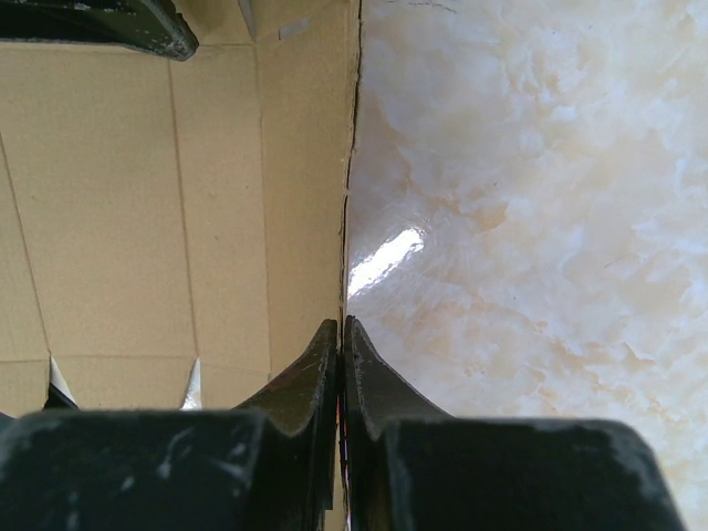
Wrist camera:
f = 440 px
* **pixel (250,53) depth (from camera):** 8 in
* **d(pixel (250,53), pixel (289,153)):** 2 in
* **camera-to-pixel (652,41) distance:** 9 in
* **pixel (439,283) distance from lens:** 10 in
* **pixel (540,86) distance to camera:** 9 in
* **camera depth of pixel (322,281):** 10 in
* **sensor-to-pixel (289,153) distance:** 9 in
